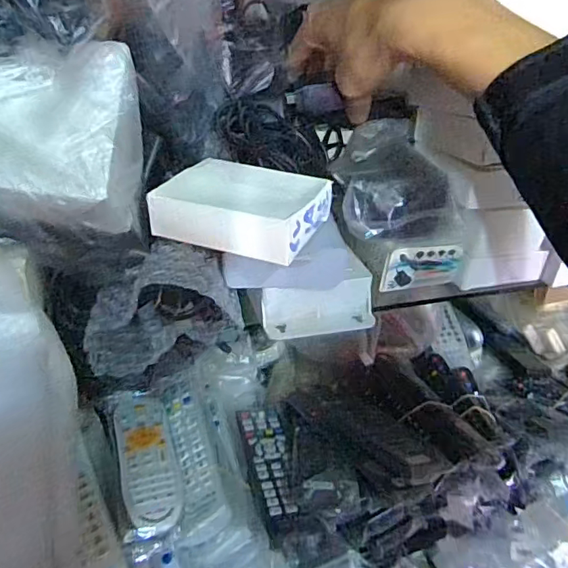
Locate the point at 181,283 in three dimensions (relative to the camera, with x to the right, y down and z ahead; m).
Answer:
(-0.059, -0.001, 0.288)

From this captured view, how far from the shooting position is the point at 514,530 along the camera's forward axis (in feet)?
2.408

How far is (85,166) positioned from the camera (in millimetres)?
268

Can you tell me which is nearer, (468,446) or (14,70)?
(14,70)

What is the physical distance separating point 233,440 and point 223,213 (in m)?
0.287

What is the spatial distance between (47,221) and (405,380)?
41.4 centimetres

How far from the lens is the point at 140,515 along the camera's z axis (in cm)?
36.1

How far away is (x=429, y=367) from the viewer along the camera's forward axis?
62.0 cm

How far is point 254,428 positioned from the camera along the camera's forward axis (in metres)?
0.536

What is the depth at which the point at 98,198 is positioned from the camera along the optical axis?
26.4 centimetres

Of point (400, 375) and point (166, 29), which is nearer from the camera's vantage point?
point (166, 29)

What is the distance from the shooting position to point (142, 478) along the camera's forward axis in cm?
39.4

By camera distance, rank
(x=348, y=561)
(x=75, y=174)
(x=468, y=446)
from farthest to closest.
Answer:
1. (x=468, y=446)
2. (x=348, y=561)
3. (x=75, y=174)

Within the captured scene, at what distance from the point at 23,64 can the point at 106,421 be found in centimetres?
31.0

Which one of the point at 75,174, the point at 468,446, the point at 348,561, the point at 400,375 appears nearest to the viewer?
the point at 75,174

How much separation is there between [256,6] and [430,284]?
28.0 cm

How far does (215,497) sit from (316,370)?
0.224 meters

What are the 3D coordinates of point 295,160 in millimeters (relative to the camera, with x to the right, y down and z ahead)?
(9, -99, 403)

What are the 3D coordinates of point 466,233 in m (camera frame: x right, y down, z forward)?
(0.141, -0.039, 0.388)

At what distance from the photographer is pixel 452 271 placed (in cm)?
40.7

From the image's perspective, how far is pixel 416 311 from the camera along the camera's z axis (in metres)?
0.612

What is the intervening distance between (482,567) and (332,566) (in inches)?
18.42
